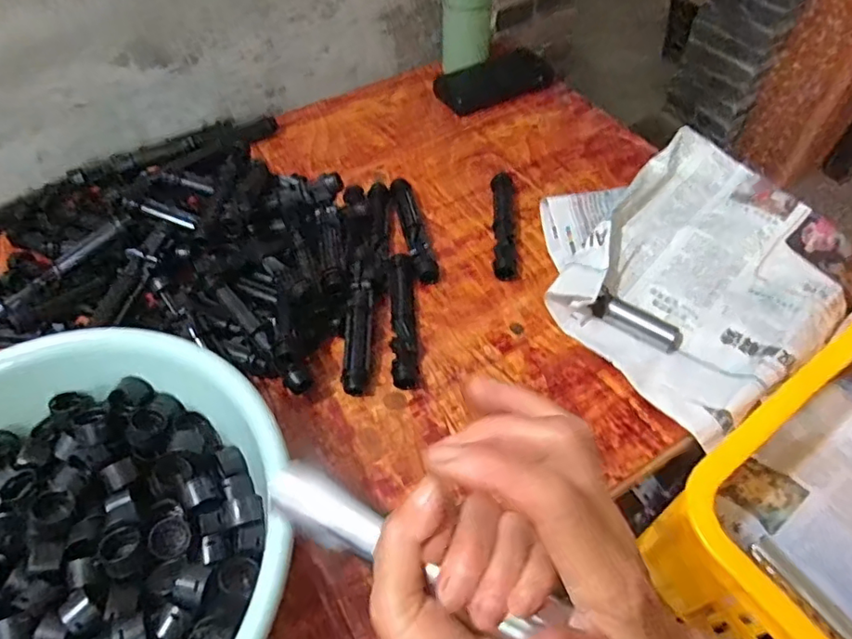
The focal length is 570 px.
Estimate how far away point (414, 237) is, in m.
0.592
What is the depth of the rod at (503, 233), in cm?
60.5
